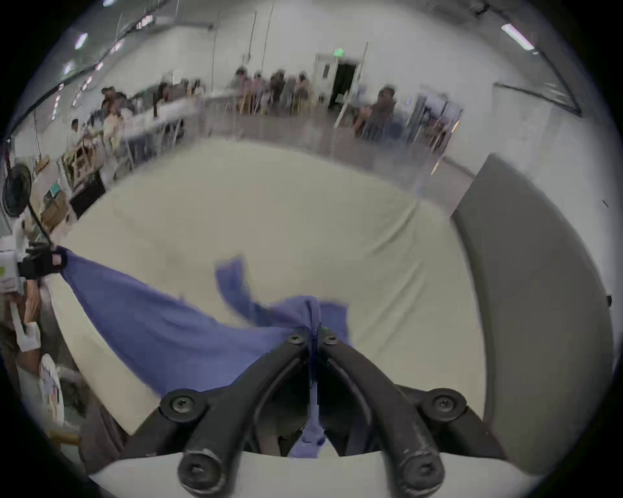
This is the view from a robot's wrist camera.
shallower of point (180, 290) and the cloth @ (162, 323): the cloth @ (162, 323)
shallower of point (261, 283) and point (397, 205): point (261, 283)
shallower of point (384, 202) and point (436, 108): point (384, 202)
shallower of point (459, 235) and point (312, 247): point (312, 247)
spatial distance the cloth @ (162, 323) to point (180, 290): 144mm
distance between point (261, 283) and point (384, 202): 735mm
direct distance point (397, 205)–point (436, 108): 6602mm
point (459, 235) → point (312, 247) length: 865mm
